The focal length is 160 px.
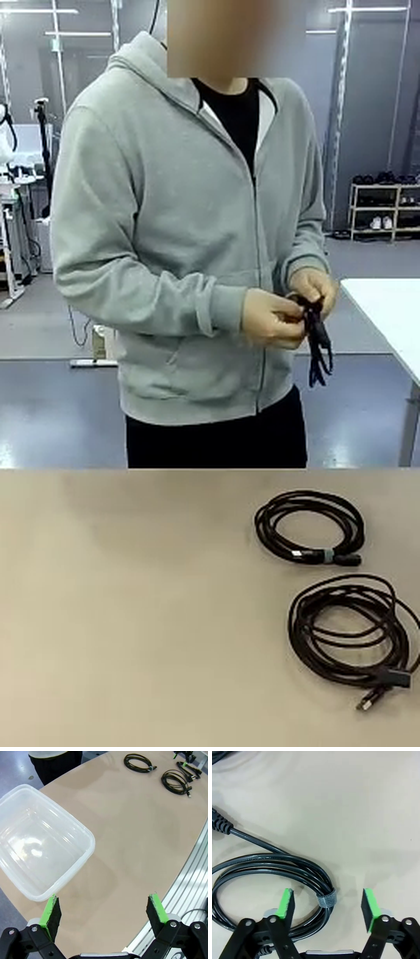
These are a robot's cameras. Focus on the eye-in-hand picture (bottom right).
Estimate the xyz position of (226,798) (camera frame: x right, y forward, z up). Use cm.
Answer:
(-9.9, 14.3, 6.2)

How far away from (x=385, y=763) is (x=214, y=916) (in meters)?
0.280

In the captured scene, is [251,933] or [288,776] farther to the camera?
[288,776]

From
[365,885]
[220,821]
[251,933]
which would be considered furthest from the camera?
[365,885]

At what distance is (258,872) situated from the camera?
147 mm

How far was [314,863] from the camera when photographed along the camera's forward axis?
0.499ft

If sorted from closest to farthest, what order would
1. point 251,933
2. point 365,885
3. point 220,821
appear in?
point 251,933
point 220,821
point 365,885

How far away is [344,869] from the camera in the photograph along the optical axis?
153mm

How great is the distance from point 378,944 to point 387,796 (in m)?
0.133

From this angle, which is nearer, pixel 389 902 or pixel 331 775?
pixel 331 775

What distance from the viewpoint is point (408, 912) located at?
16.0 centimetres

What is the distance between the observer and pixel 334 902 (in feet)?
0.472

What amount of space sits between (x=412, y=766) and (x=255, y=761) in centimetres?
16.9

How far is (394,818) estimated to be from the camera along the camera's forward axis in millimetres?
141

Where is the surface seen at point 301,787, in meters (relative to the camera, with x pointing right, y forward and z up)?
(-0.014, 0.139, 0.064)

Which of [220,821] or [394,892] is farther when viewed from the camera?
[394,892]

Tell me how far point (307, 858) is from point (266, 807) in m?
0.066

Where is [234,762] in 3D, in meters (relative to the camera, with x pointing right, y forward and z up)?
(-0.091, 0.135, 0.103)

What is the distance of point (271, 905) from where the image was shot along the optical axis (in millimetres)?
163

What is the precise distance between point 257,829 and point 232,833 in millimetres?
26

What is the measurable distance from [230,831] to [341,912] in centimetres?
14.5

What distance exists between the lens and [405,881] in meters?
0.153

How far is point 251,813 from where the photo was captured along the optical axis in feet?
0.477
